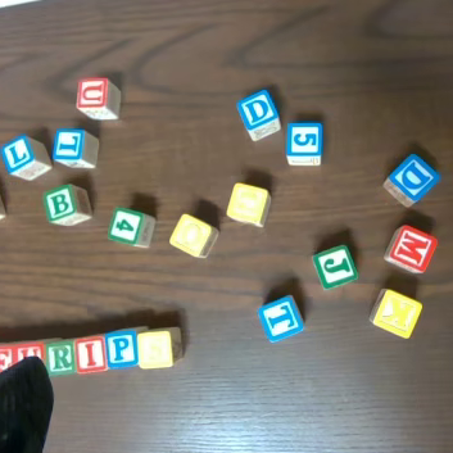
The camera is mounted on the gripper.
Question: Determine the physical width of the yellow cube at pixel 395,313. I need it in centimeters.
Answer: I'd estimate 3.5cm.

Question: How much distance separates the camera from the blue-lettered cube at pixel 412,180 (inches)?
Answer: 13.4in from the camera.

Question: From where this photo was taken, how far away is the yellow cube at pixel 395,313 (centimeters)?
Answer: 33.3cm, roughly.

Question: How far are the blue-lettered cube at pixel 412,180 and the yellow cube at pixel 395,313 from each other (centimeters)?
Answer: Approximately 10.9cm.

